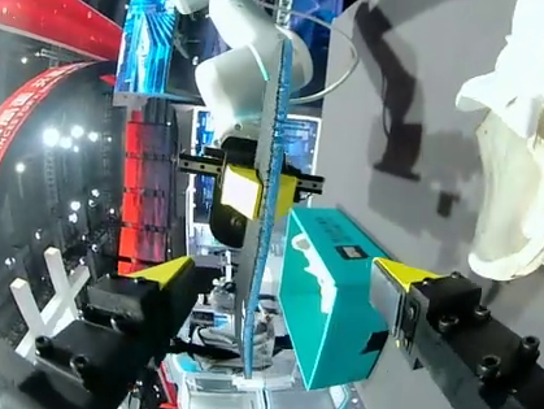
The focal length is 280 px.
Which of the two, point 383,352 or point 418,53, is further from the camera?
Farther: point 383,352
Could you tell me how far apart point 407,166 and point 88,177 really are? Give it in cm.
Just about 598 cm.
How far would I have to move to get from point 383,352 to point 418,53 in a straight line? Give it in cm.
That's roughly 58 cm.
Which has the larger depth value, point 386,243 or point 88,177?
The farther one is point 88,177.
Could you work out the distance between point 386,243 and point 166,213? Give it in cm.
It's about 584 cm.
